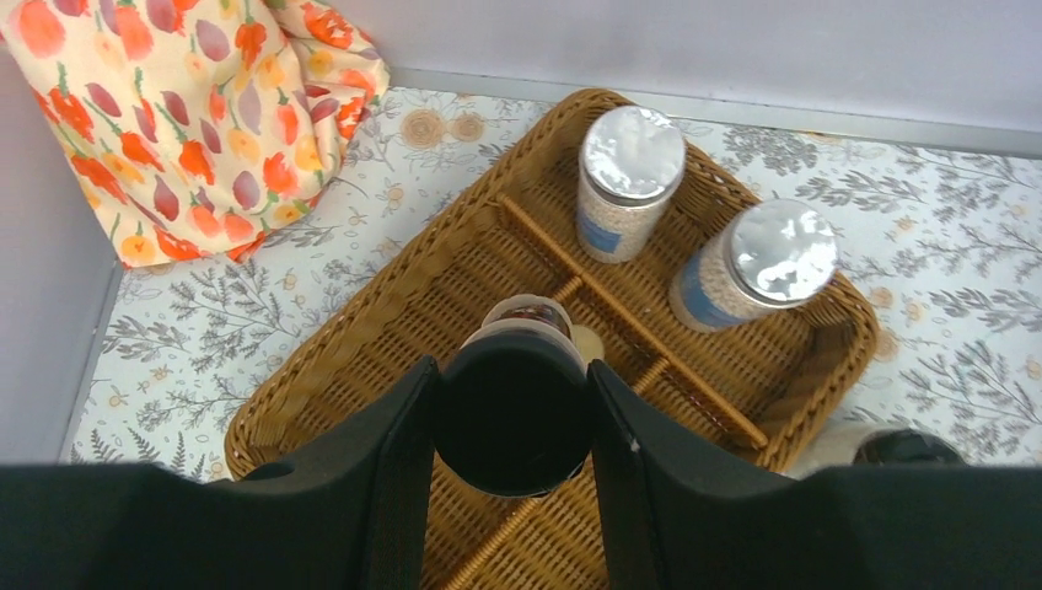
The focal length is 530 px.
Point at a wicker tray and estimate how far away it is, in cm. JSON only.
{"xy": [750, 381], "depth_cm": 41.4}
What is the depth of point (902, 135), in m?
0.464
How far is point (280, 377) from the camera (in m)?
0.369
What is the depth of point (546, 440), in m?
0.127
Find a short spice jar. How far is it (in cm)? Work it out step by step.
Position in the image: (630, 154)
Endpoints: (579, 182), (676, 186)
Apparent size = sqrt((676 - 579)^2 + (186 - 182)^2) = 97 px
Physical size: about 5.5 cm
Depth = focal length * physical size / apparent size = 530 * 5.5 / 97 = 30.1 cm
